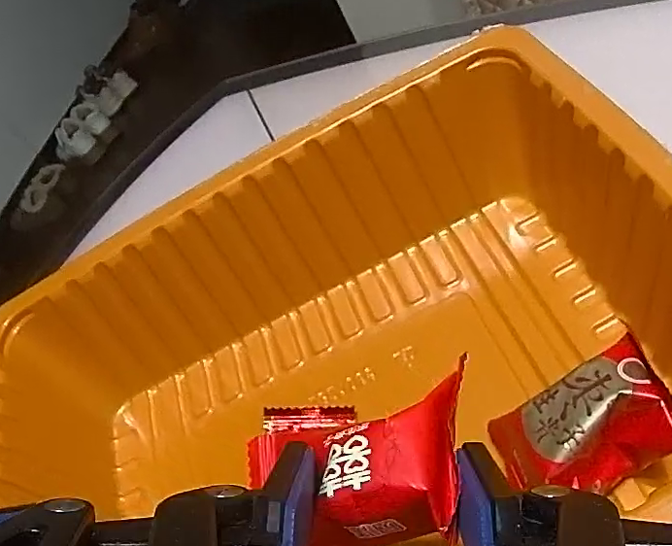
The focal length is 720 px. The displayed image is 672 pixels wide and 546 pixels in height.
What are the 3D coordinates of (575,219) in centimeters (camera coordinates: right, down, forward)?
(9.2, -2.1, 27.0)

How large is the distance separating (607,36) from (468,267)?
17.6 cm

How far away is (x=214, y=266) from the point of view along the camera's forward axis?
0.311 metres

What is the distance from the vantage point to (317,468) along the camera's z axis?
142 millimetres

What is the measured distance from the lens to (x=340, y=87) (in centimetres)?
44.2

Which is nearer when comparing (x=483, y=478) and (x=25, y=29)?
(x=483, y=478)

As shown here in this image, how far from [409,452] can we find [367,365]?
150 millimetres

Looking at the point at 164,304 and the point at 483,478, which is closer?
the point at 483,478

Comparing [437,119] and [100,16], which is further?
[100,16]

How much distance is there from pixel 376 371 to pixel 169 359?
10.2cm

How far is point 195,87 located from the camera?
222.2cm

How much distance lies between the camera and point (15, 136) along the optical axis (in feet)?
7.008

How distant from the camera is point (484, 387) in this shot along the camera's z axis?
26.1 centimetres

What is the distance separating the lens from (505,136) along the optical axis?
0.297 meters

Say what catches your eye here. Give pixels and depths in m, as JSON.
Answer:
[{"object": "bright red snack packet", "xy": [377, 479], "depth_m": 0.137}]

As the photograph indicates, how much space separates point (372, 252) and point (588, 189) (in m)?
0.104

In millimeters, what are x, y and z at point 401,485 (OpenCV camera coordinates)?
(12, 41, 135)

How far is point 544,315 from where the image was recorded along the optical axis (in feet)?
0.881
